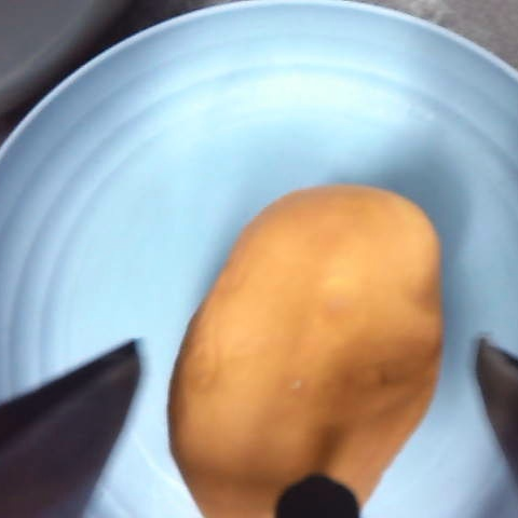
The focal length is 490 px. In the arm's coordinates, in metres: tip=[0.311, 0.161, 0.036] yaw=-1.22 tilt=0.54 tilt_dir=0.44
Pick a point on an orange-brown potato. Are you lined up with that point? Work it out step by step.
Orange-brown potato: at (309, 360)
Where the gripper would land: (309, 351)
Gap right in the picture: about 0.002 m
Gap up in the picture: about -0.001 m
Picture right, in the arm's axes = (cos(yaw), sin(yaw)) = (cos(-1.22), sin(-1.22)) = (0.344, -0.939)
Picture up, in the arm's axes = (-sin(yaw), cos(yaw)) = (0.939, 0.344)
Move = gap right * picture right + gap up * picture up = 0.002 * (0.344, -0.939) + (-0.001) * (0.939, 0.344) = (0.000, -0.002) m
Goal = tip + move = (0.311, 0.161) + (0.000, -0.002) = (0.311, 0.159) m
Distance to move = sqrt(0.000^2 + (-0.002)^2) = 0.002 m
Lined up (within 0.02 m)? 0.002 < 0.02, so yes
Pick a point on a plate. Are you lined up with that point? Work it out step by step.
Plate: at (105, 216)
Where the gripper would land: (309, 351)
Gap right in the picture: about -0.067 m
Gap up in the picture: about 0.043 m
Picture right, in the arm's axes = (cos(yaw), sin(yaw)) = (cos(-1.22), sin(-1.22)) = (0.344, -0.939)
Picture up, in the arm's axes = (-sin(yaw), cos(yaw)) = (0.939, 0.344)
Move = gap right * picture right + gap up * picture up = -0.067 * (0.344, -0.939) + 0.043 * (0.939, 0.344) = (0.017, 0.078) m
Goal = tip + move = (0.311, 0.161) + (0.017, 0.078) = (0.328, 0.239) m
Distance to move = sqrt(0.017^2 + 0.078^2) = 0.080 m
Lined up (within 0.02 m)? 0.080 >= 0.02, so no
